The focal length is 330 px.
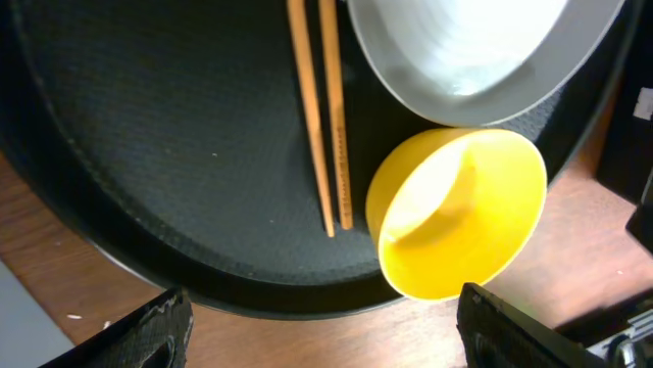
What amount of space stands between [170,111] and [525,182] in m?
0.22

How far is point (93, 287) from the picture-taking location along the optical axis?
199 mm

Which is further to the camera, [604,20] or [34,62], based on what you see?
[604,20]

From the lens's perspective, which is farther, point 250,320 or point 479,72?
point 250,320

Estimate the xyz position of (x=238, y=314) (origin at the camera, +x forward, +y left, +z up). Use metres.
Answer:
(0.215, 0.058, -0.084)

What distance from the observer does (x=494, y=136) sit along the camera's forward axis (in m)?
0.19

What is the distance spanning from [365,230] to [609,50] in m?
0.21

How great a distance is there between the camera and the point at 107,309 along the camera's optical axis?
208 millimetres

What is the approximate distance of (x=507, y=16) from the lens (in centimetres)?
20.6

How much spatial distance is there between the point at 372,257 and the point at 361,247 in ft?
0.05

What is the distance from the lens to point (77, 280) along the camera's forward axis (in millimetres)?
194

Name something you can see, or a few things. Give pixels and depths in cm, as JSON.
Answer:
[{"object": "chopsticks", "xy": [336, 122], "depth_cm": 19.5}]

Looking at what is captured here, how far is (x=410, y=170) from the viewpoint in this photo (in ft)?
0.59

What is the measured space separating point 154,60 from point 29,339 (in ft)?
0.55

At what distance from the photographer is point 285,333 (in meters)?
0.27

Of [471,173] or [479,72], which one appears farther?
[471,173]

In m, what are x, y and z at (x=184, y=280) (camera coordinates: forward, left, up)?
(0.199, 0.087, -0.058)

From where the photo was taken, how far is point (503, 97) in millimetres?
222
